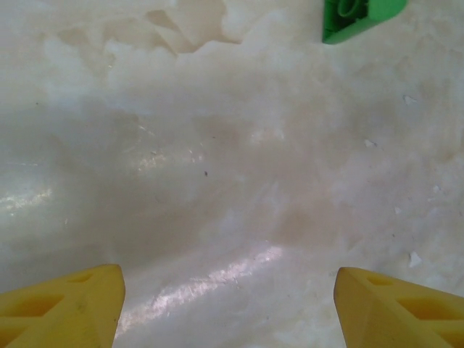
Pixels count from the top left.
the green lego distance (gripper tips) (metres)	0.15
